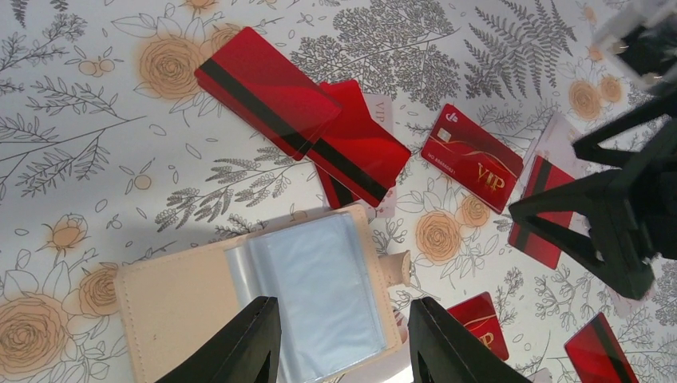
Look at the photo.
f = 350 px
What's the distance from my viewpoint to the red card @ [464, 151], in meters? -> 0.279
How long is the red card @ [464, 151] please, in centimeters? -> 8.6
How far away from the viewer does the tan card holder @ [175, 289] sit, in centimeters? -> 20.3
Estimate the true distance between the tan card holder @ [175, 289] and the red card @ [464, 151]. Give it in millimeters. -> 230
